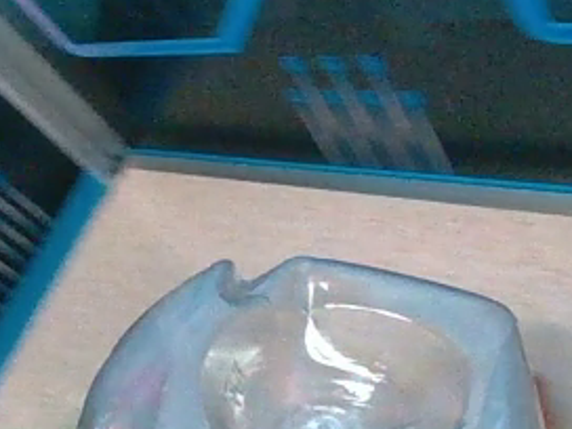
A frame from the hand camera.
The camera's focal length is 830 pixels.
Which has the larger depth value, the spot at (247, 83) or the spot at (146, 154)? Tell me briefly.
It would be the spot at (146, 154).
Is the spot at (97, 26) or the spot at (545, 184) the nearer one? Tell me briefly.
The spot at (545, 184) is closer.
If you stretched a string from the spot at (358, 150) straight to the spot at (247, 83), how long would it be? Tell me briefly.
Around 11.6 cm, point to point.
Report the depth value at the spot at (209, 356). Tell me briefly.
Looks like 8.5 cm.
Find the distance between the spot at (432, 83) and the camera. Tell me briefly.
I'd say 61.8 cm.
